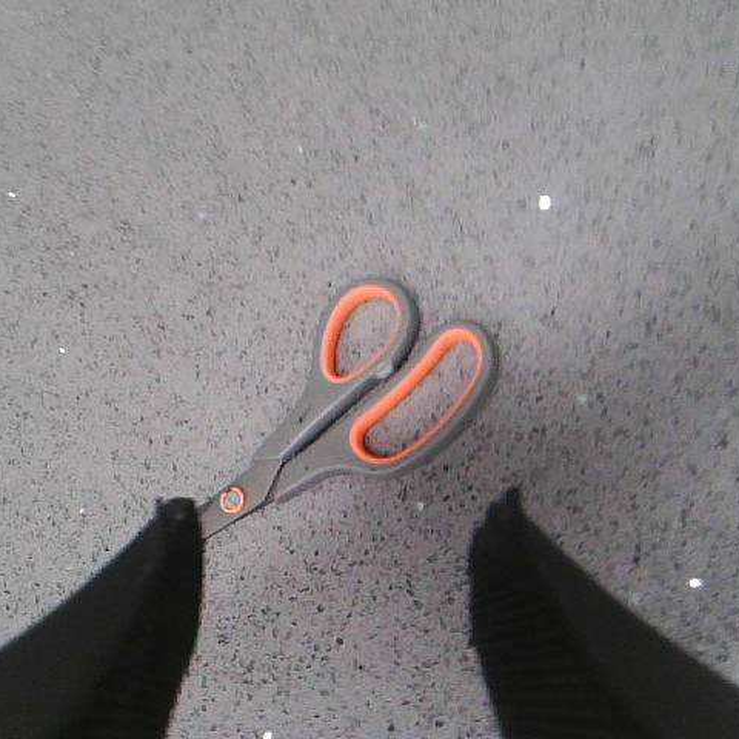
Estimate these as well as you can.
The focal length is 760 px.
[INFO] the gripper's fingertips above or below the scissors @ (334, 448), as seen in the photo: below
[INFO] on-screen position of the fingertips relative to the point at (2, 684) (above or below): above
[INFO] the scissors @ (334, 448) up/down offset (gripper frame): down by 7 cm
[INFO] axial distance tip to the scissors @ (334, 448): 17 cm
